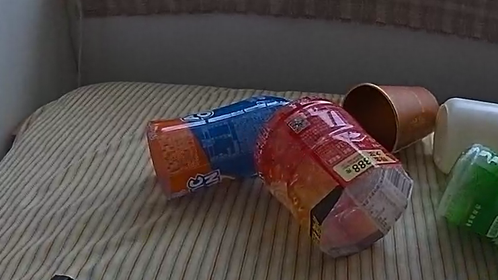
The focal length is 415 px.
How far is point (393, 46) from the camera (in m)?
0.54
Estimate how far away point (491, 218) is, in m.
0.26
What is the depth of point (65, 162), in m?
0.38
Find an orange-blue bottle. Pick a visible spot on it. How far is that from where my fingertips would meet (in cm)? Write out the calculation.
Where the fingertips would meet: at (250, 274), depth ≈ 13.1 cm
Orange-blue bottle: at (203, 147), depth ≈ 30.9 cm
Forward = object depth - fingertip depth = 30.9 - 13.1 = 17.8 cm
Right of the fingertips ≈ -3.6 cm
Down from the fingertips ≈ -4.9 cm
Straight-line distance = sqrt(forward^2 + right^2 + down^2) = sqrt(17.8^2 + (-3.6)^2 + (-4.9)^2) = 18.8 cm
